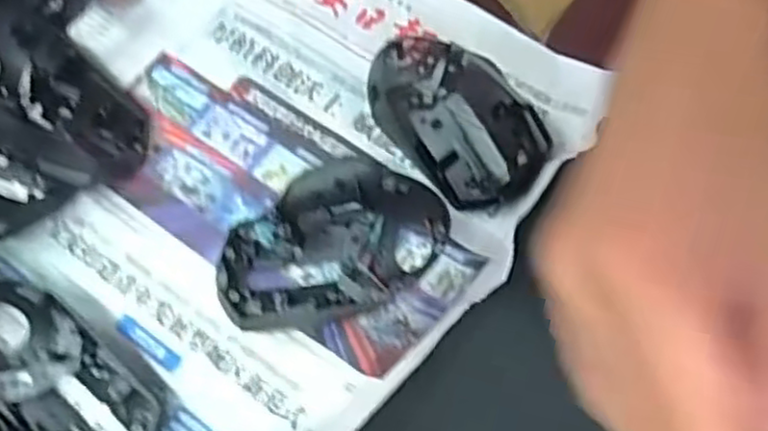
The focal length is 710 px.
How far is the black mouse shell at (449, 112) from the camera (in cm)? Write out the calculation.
Edge pixels: (386, 43), (526, 191)
Physical size ≈ 10.9 cm
Apparent size = √((526 − 386)² + (191 − 43)²) = 204 px
Distance = focal length × physical size ÷ apparent size = 710 × 10.9 ÷ 204 = 37.9 cm
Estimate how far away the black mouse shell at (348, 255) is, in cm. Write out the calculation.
Edge pixels: (237, 326), (420, 182)
Physical size ≈ 11.5 cm
Apparent size = √((420 − 237)² + (326 − 182)²) = 233 px
Distance = focal length × physical size ÷ apparent size = 710 × 11.5 ÷ 233 = 35.0 cm
